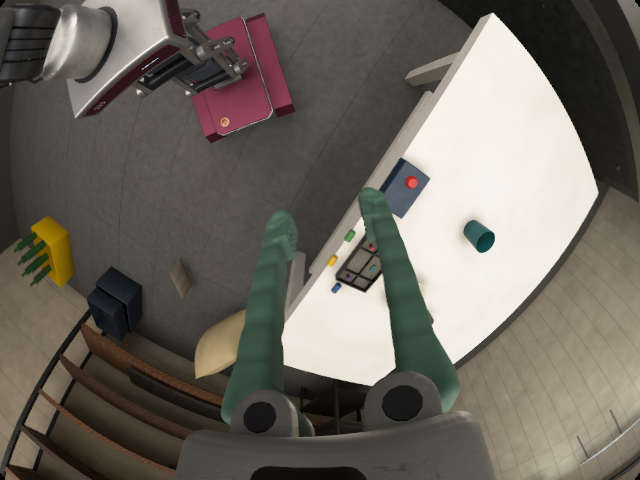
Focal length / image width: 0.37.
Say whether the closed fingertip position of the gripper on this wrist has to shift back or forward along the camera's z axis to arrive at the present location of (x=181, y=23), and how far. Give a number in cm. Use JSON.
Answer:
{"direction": "forward", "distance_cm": 7.9}

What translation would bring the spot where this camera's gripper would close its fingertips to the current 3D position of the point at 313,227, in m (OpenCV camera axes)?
(-0.050, -0.068, 1.469)

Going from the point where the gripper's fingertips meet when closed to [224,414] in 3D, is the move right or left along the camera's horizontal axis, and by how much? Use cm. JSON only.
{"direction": "left", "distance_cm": 3.2}

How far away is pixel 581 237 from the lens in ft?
5.52

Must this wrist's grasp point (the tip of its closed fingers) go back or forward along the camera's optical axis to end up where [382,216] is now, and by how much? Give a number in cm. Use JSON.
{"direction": "back", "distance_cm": 4.2}

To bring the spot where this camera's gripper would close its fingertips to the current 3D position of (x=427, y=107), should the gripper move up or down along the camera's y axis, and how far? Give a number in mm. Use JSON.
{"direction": "up", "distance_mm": 361}

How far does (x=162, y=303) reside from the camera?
6.736ft

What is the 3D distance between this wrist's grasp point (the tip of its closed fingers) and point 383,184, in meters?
0.50

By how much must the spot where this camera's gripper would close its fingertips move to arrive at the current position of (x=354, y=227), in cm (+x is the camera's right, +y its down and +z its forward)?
(9.7, -1.9, 52.5)

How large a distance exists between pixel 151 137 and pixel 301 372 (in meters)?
2.84

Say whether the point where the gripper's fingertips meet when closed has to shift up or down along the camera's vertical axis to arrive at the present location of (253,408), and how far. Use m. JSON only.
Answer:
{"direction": "down", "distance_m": 0.062}

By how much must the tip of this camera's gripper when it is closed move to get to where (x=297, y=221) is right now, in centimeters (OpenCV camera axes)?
(-15.9, -10.8, 144.7)

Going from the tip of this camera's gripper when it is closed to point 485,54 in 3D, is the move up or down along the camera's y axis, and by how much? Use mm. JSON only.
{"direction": "up", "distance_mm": 520}

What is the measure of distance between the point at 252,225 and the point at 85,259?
2.28 metres

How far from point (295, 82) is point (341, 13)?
0.55m

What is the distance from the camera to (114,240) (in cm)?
168.7

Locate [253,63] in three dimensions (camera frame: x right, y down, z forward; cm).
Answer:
(-32.3, -85.7, 90.5)

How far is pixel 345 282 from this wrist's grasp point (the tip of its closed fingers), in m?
0.62

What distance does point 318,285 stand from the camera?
0.80 metres

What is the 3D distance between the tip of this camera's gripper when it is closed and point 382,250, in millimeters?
77
